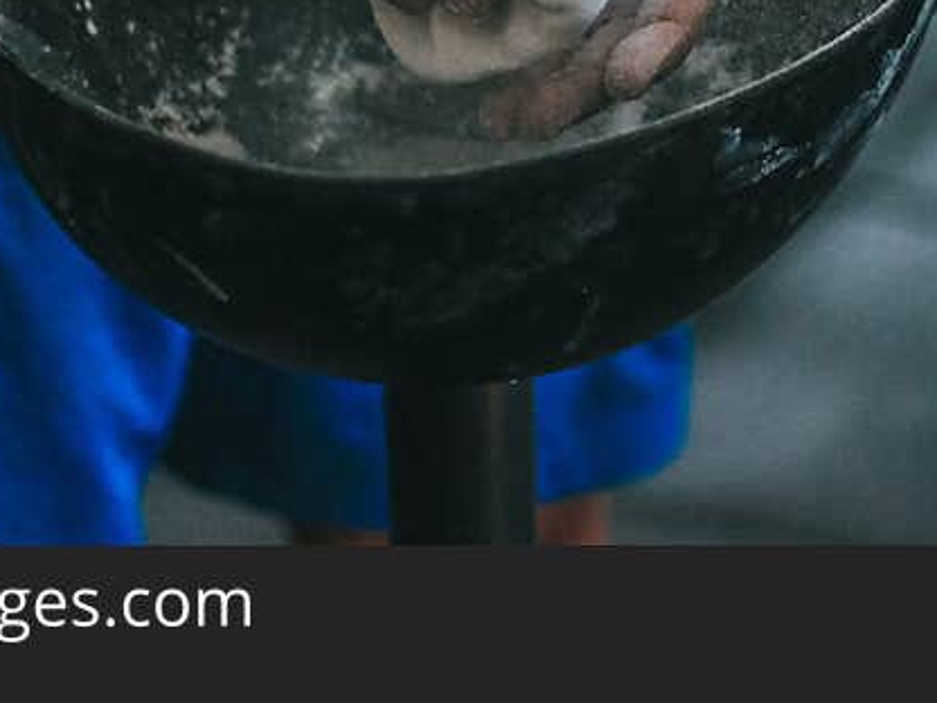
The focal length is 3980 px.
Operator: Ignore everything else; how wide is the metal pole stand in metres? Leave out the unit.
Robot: 0.05
